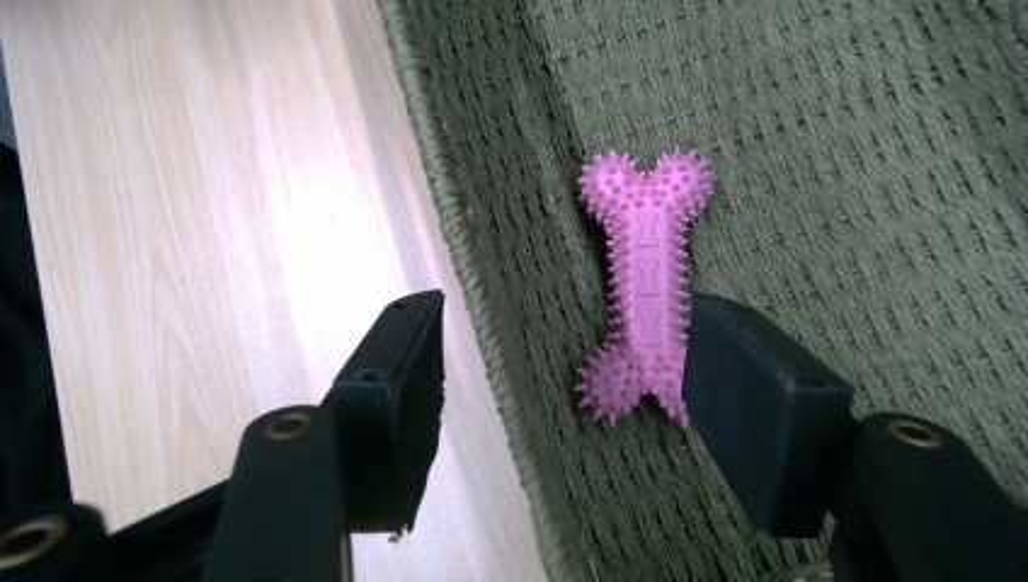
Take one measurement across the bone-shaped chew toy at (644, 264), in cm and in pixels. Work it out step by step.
True size: about 9.4 cm
Endpoints: (644, 170), (644, 394)
Apparent size = 394 - 170 = 224 px
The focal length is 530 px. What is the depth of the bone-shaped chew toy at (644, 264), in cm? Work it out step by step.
Distance from the camera = focal length * true size / apparent size = 530 * 9.4 / 224 = 22.2 cm
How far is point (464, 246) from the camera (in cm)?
13.6
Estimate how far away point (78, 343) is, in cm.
28.2
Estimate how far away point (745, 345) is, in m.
0.08
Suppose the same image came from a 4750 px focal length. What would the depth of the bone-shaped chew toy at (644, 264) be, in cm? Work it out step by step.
Distance from the camera = focal length * true size / apparent size = 4750 * 9.4 / 224 = 199.3 cm
